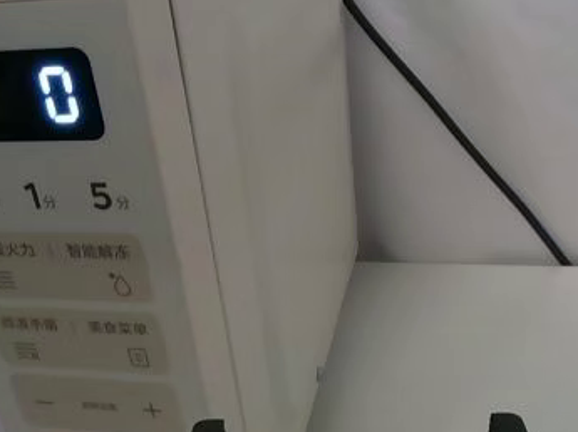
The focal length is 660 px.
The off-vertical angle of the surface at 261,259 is 0°.
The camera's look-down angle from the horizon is 26°.
